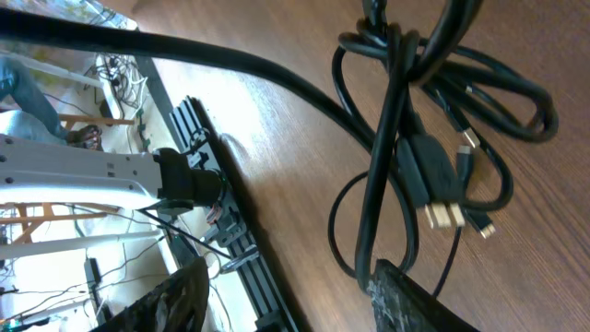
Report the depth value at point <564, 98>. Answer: 32.2cm
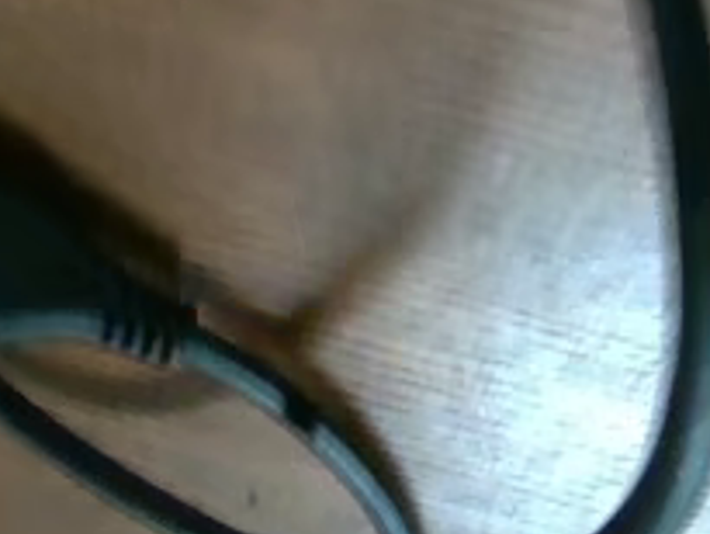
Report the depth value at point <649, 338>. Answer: 15.9cm
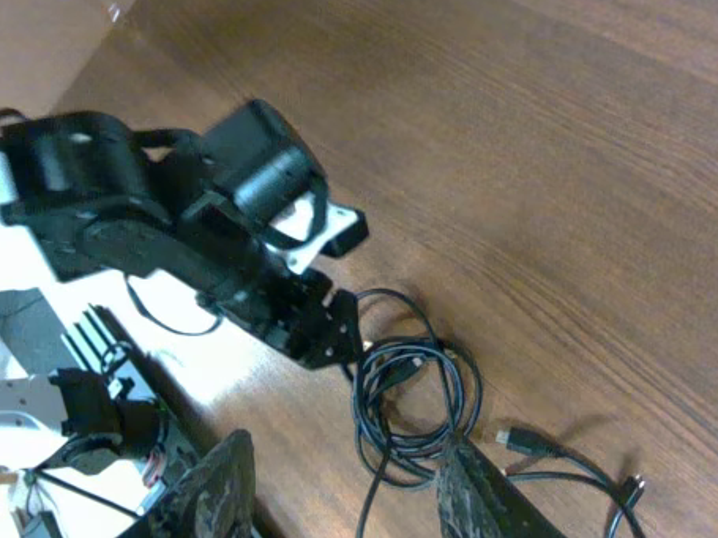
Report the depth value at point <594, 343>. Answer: 45.0cm
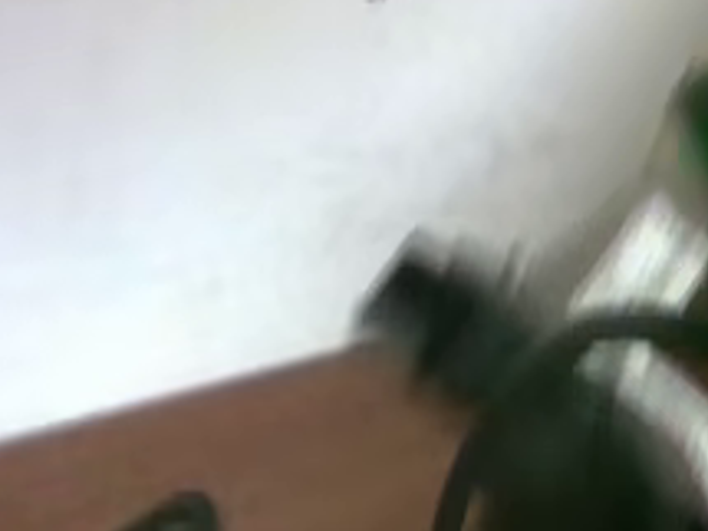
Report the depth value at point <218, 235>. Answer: 74.7cm
